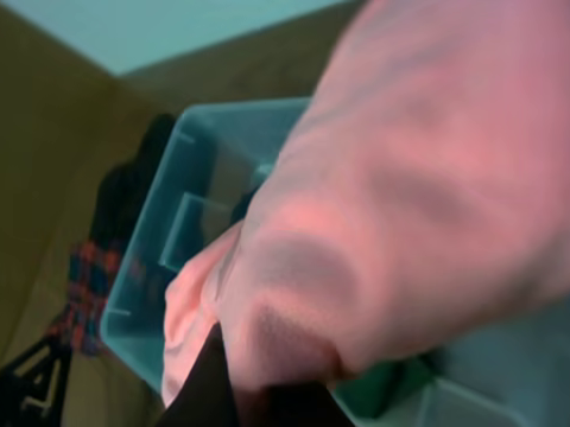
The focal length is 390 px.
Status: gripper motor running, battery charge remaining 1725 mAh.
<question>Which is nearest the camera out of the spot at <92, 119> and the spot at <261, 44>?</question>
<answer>The spot at <261, 44> is nearer.</answer>
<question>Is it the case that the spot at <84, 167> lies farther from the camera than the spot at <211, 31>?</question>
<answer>Yes.</answer>
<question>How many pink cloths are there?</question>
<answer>Just one</answer>
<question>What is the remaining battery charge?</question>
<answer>1725 mAh</answer>
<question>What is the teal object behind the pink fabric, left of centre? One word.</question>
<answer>Bin</answer>
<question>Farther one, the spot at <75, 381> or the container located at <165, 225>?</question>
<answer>Farther: the spot at <75, 381></answer>
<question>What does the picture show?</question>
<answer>A blurry close-up of a pink cloth hanging in front of a teal plastic bin, with dark and red plaid fabric lying on a brown surface to the left.</answer>
